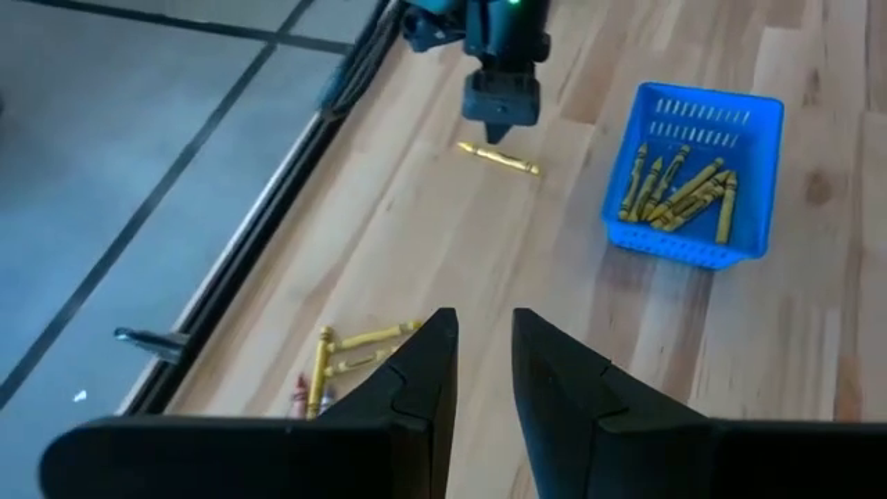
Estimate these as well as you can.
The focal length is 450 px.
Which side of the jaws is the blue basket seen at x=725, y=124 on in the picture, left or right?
Right
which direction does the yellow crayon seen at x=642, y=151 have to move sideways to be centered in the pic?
Left
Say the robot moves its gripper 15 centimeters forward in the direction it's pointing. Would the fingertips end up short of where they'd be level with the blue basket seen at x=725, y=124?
Yep
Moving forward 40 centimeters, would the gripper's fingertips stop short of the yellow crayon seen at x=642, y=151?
Nope
